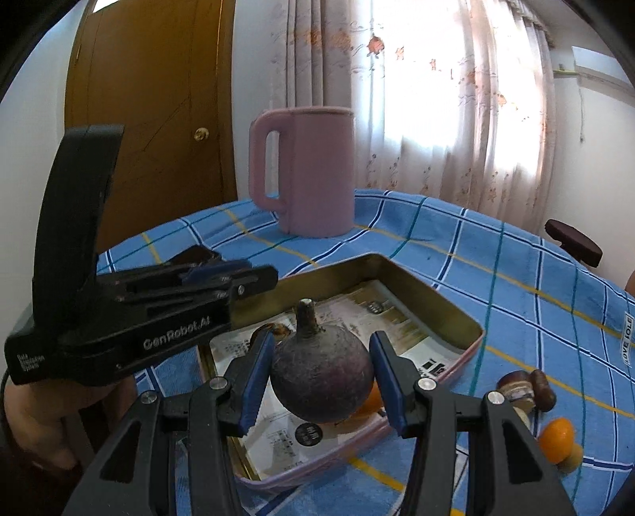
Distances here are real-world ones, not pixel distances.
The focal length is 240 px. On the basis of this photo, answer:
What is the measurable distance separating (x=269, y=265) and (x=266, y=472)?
14.2 centimetres

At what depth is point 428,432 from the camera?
0.053m

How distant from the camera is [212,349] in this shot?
19.5 cm

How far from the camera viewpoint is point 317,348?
0.097 m

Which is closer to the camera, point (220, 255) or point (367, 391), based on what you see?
point (367, 391)

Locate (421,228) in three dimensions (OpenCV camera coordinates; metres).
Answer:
(0.171, -0.076, 0.382)

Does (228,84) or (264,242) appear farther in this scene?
(228,84)

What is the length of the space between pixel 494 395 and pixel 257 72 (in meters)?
1.069

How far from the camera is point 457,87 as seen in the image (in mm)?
876

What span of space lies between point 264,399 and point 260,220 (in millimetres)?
347

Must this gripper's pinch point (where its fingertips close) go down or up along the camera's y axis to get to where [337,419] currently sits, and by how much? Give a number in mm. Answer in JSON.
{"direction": "down", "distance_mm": 31}

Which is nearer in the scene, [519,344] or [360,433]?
[360,433]

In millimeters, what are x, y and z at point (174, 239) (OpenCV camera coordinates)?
(-244, -57, 353)

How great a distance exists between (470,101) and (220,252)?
1.405 meters

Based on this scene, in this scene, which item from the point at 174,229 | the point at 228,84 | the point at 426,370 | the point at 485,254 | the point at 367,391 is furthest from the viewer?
the point at 228,84

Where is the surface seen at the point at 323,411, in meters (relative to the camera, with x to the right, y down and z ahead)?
(0.001, 0.058, 0.092)

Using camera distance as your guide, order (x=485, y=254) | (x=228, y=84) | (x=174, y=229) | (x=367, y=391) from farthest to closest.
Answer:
1. (x=228, y=84)
2. (x=174, y=229)
3. (x=485, y=254)
4. (x=367, y=391)

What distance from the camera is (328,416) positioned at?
94 mm

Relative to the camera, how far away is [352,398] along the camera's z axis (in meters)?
0.092

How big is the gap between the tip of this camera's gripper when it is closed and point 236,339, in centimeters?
11.5

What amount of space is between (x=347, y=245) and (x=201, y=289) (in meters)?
0.286

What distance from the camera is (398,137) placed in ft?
3.192

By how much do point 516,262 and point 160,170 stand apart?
3.761ft

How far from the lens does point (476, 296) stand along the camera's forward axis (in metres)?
0.263

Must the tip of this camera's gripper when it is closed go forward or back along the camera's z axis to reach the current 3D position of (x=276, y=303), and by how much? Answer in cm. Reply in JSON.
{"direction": "forward", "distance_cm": 10.1}

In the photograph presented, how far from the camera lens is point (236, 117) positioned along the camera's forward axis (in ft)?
2.682

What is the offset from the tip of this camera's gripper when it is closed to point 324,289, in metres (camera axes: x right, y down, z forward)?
(0.003, -0.020, 0.124)
